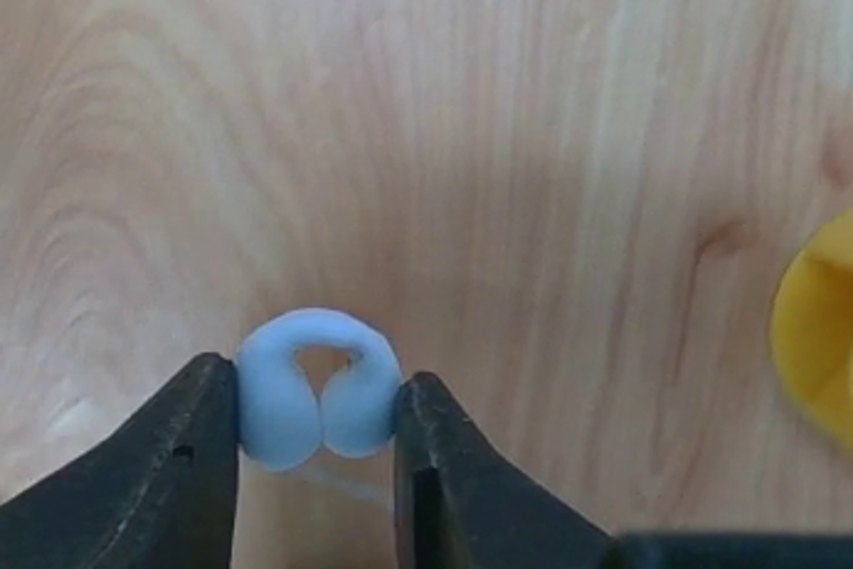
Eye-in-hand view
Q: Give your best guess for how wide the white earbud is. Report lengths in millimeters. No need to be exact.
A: about 21 mm
